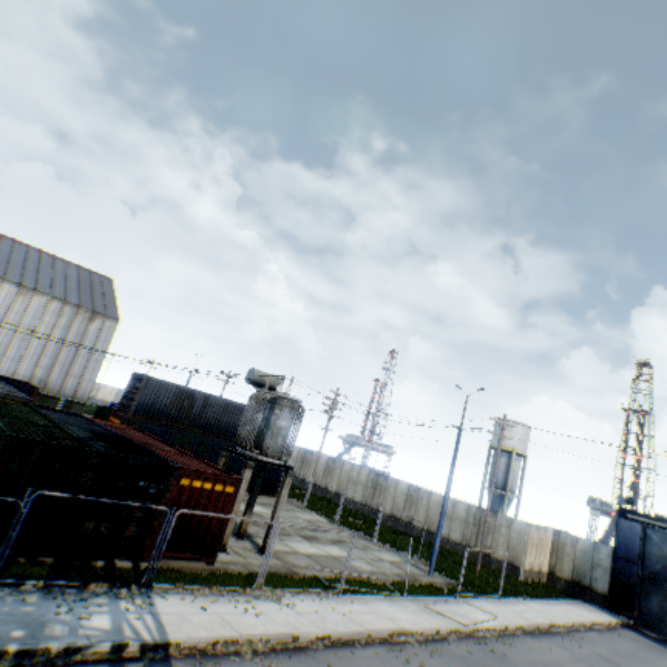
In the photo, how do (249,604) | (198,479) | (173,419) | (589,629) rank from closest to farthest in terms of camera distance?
(249,604) < (198,479) < (589,629) < (173,419)

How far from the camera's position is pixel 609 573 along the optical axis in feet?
105

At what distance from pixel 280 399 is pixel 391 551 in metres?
14.1

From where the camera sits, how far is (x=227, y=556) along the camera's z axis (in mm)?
21044

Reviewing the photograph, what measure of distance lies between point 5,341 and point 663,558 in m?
58.2

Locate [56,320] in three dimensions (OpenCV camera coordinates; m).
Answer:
(-28.67, -1.69, 55.76)

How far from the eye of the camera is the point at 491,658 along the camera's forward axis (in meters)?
17.8

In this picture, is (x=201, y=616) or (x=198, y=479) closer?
(x=201, y=616)

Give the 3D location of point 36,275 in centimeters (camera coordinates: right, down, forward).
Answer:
(-3213, -666, 5787)

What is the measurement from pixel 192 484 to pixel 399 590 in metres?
10.7

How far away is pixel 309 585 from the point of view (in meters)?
20.4

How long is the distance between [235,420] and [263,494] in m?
5.99

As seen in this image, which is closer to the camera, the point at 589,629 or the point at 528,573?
the point at 589,629

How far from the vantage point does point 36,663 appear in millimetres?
11059

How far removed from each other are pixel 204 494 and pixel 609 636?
21.7 meters

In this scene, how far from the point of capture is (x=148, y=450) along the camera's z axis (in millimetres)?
20717

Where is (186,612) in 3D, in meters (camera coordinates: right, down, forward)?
(-3.80, 7.36, 14.70)

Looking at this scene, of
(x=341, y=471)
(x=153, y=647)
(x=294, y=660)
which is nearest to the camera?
(x=153, y=647)

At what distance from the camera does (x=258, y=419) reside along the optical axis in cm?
2311

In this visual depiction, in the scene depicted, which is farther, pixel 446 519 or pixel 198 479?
pixel 446 519

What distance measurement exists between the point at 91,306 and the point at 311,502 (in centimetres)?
3409

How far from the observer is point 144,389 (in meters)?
36.9

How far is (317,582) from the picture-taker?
68.6 feet
